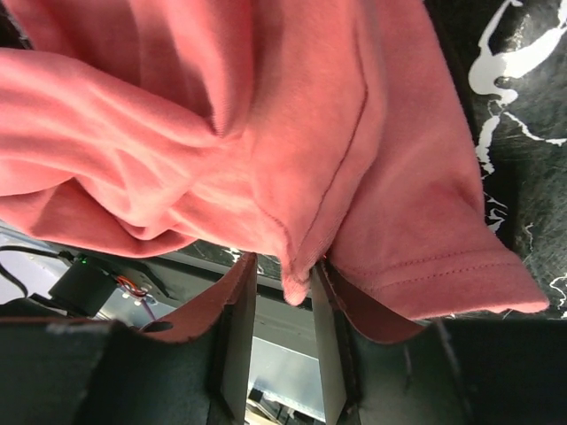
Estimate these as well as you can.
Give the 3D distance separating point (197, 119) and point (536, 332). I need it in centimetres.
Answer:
10.2 centimetres
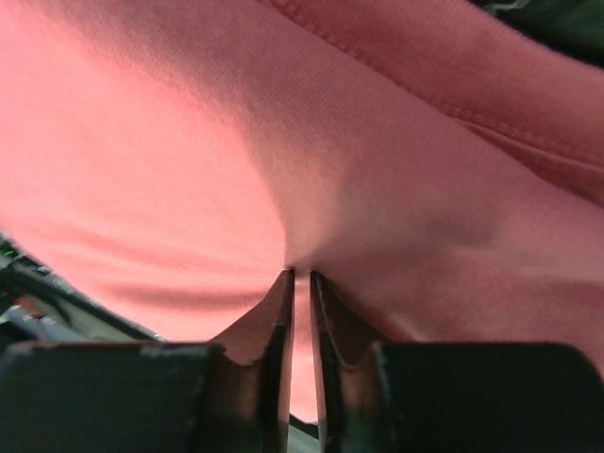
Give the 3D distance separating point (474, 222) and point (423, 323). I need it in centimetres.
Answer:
4.7 centimetres
